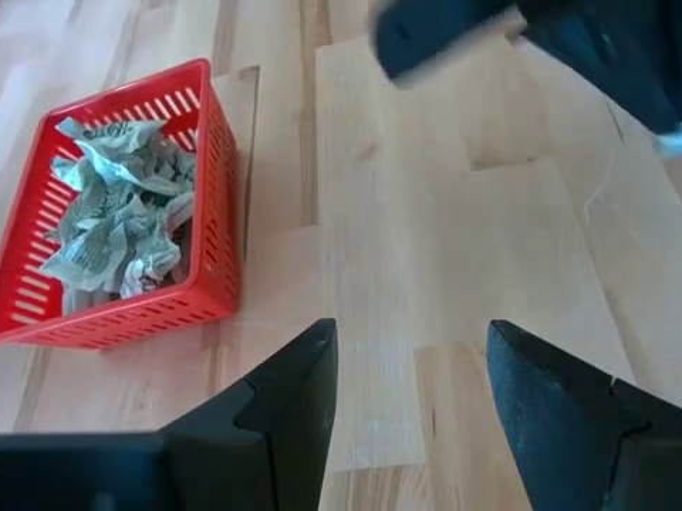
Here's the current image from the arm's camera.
Measured only along the gripper's pointing direction, how far away from the fingertips is the red basket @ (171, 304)?
a: 168 mm b: 86 mm
b
Is the gripper to the left of the red basket in the image?
a: Yes b: No
b
